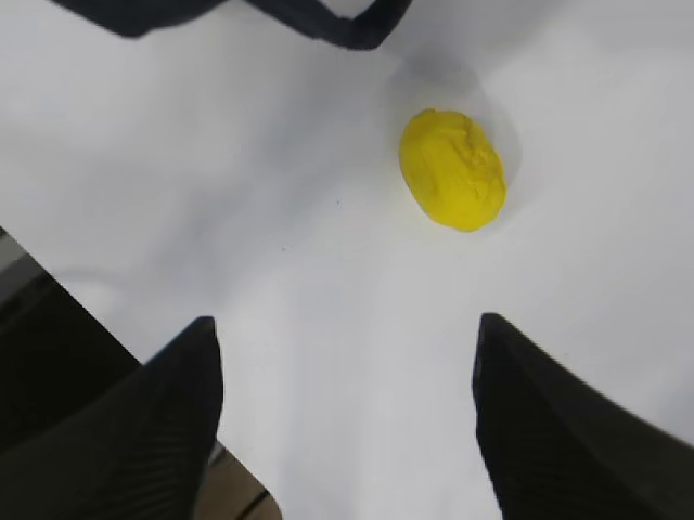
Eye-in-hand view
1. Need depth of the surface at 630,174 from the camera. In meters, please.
0.329 meters
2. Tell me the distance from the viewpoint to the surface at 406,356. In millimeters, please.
341 millimeters
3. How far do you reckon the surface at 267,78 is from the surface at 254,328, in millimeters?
160 millimeters
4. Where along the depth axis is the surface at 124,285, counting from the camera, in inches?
13.6 inches
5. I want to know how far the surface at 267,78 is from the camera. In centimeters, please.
33.5 centimeters
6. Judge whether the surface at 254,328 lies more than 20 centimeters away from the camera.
Yes
